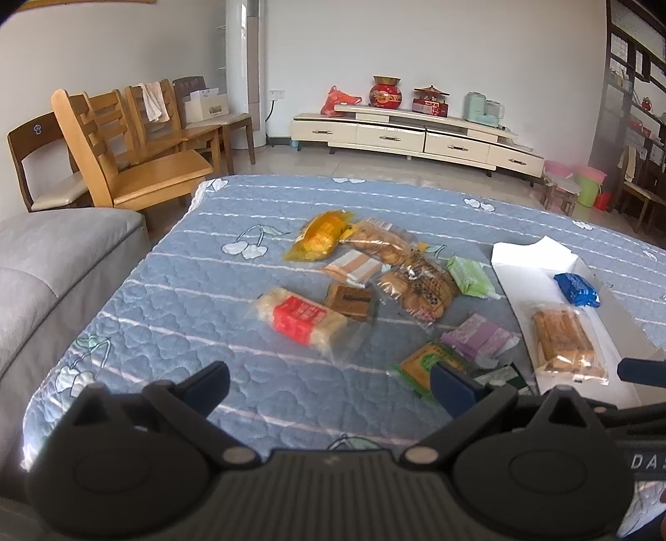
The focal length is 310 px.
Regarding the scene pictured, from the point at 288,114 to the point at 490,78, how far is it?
186.9 cm

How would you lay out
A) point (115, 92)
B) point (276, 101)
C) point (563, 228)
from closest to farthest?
point (563, 228) → point (115, 92) → point (276, 101)

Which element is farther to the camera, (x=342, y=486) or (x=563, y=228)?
(x=563, y=228)

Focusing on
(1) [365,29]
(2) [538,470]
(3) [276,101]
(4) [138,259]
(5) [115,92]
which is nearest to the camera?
(2) [538,470]

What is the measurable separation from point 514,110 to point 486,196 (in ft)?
3.446

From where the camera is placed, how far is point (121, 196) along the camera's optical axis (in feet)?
2.464

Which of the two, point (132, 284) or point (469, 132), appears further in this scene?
point (469, 132)

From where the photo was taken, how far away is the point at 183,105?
5.452 feet

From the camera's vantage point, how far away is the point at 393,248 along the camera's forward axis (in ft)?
1.223

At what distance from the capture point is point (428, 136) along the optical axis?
7.359 ft

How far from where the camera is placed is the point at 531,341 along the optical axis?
282 millimetres

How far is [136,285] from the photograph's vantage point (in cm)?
34.0

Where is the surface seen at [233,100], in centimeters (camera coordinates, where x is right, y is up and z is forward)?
(-86.0, 168.1, 221.2)

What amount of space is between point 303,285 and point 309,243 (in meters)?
0.050

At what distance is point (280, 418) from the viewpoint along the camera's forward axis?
0.224 metres

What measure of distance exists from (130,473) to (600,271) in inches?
25.04

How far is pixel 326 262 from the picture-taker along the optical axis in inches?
14.84

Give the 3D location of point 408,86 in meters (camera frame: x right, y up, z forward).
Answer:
(0.650, 1.788, 2.191)

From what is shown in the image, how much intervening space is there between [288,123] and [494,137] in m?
1.861

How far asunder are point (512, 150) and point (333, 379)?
2.785 meters

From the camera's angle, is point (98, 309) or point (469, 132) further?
point (469, 132)

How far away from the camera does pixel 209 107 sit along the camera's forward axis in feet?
5.777

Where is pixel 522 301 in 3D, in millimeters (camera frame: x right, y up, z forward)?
(232, -7, 333)
